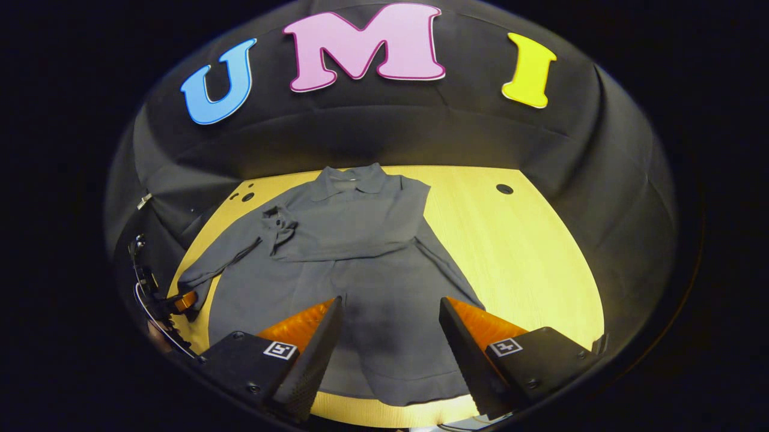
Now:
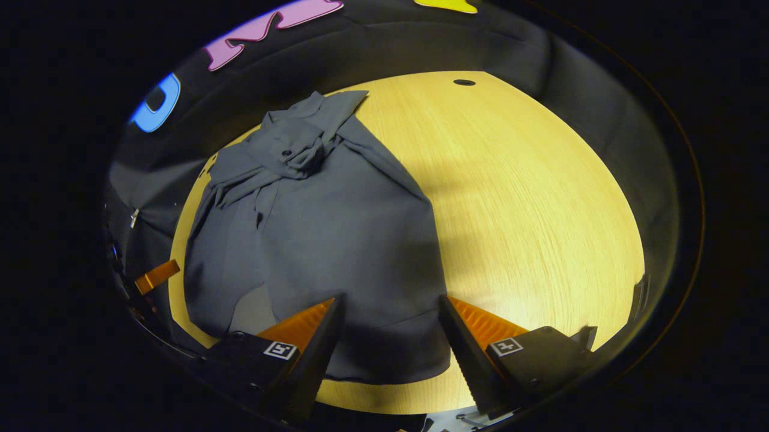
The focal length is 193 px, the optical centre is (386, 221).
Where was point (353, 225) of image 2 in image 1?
[431, 317]
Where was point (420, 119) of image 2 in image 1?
[474, 230]
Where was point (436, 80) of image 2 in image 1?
[481, 180]
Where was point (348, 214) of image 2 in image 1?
[427, 308]
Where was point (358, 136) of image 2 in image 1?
[431, 240]
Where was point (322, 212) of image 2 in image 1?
[405, 303]
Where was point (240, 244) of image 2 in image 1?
hidden
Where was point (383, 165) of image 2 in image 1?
[452, 274]
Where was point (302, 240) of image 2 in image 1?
[388, 322]
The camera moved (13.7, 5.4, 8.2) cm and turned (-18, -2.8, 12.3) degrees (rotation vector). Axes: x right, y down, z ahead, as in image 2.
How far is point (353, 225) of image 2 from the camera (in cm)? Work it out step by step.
In image 1: (431, 317)
Lens distortion: too large to triangulate
Depth by eye ≈ 19.6 cm
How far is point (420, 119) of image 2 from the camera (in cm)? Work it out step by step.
In image 1: (474, 230)
Lens distortion: too large to triangulate
Depth by eye ≈ 26.9 cm
